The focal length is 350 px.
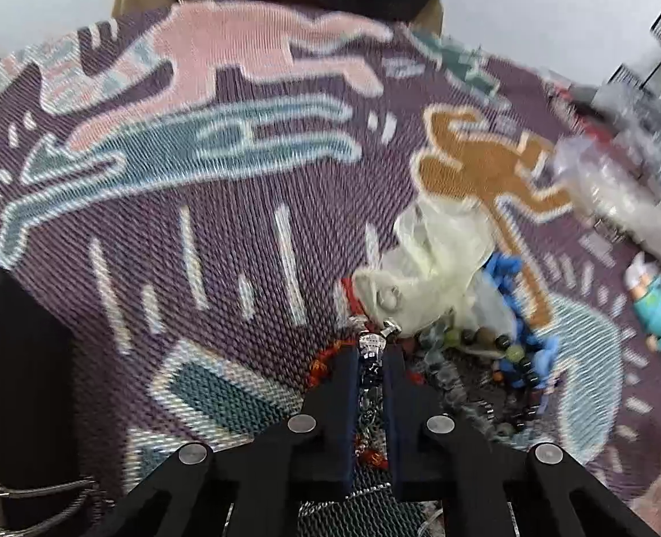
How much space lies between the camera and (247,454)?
0.237ft

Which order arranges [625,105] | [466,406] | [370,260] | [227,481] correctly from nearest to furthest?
[227,481] → [466,406] → [370,260] → [625,105]

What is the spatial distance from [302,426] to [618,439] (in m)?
0.21

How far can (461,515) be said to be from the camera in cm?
4.8

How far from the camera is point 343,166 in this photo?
0.649ft

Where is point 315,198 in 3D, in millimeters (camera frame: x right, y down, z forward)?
(-8, -37, 182)

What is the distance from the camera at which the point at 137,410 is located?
0.12 metres

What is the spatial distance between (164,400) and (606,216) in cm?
30.4

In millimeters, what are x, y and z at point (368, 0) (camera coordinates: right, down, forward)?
(42, -379, 394)

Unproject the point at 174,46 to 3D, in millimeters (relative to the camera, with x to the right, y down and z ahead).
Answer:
(-127, -170, 217)

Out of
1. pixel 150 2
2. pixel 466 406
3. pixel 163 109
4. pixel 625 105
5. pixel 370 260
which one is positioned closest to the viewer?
pixel 466 406

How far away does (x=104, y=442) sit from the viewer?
0.10 meters

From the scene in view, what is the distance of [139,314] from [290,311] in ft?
0.22

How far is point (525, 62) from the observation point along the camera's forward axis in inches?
29.28

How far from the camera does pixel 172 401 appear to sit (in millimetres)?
121

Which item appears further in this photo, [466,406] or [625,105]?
[625,105]

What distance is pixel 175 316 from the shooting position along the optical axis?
0.14 metres

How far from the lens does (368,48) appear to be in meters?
0.27

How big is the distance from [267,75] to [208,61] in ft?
0.16

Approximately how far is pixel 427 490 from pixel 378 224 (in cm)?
13.9

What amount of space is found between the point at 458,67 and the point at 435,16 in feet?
0.85

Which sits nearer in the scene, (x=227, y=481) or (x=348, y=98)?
(x=227, y=481)

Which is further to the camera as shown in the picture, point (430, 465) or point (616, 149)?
point (616, 149)
